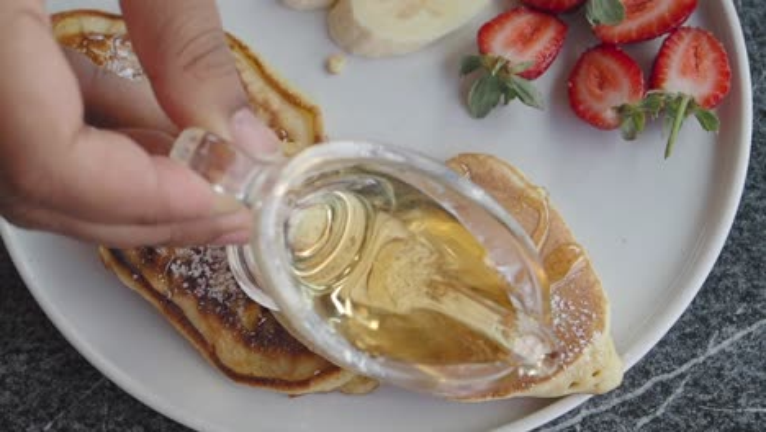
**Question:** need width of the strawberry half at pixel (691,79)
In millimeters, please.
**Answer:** 27

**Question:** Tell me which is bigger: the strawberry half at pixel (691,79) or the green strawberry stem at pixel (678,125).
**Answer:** strawberry half

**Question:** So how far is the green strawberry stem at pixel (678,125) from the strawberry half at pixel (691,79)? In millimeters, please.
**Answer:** 18

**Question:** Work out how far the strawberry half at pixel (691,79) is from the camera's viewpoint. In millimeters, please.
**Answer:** 563

